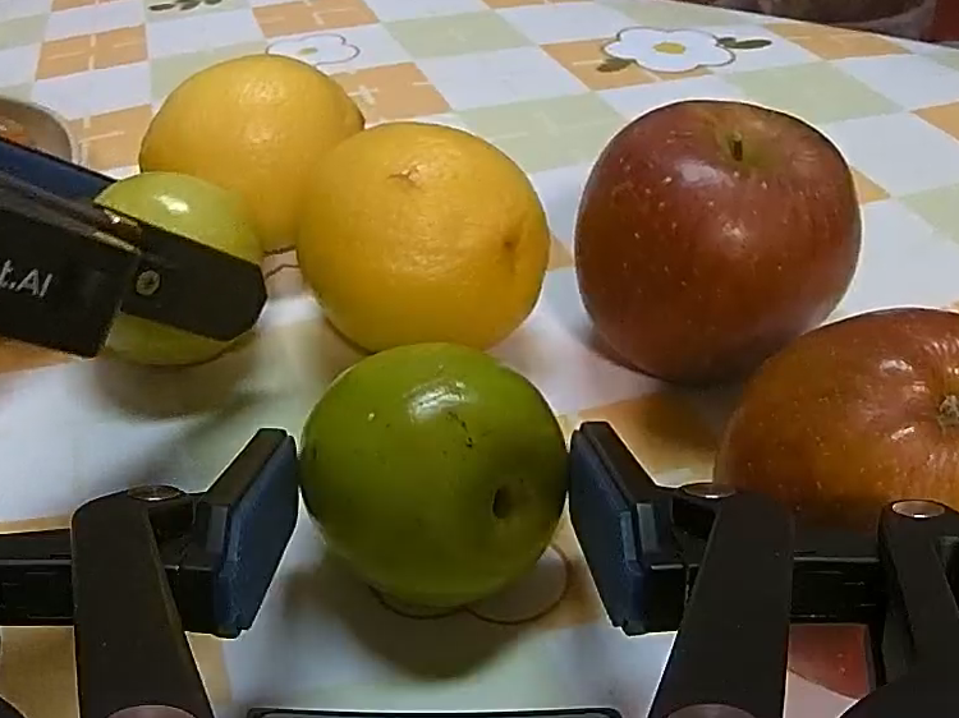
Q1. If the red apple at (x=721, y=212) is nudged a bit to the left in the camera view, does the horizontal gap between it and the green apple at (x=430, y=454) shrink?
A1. yes

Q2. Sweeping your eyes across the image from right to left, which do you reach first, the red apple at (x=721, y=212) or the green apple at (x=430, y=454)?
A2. the red apple

